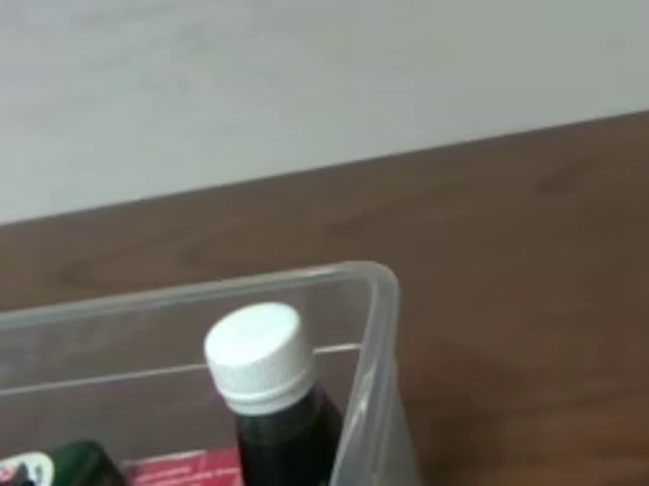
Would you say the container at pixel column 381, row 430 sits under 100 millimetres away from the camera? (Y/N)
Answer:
N
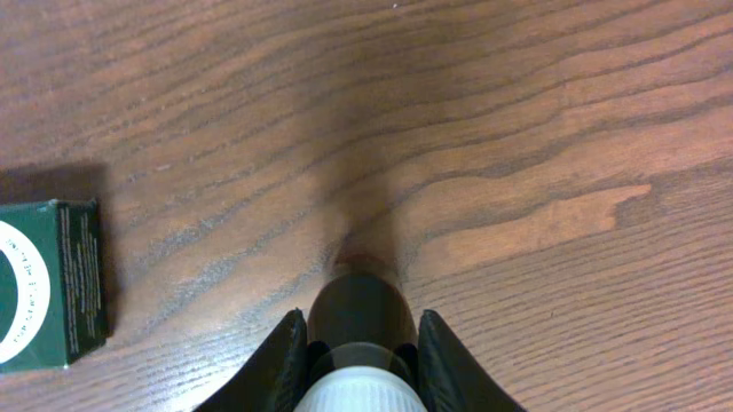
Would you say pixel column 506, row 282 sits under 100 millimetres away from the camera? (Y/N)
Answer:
N
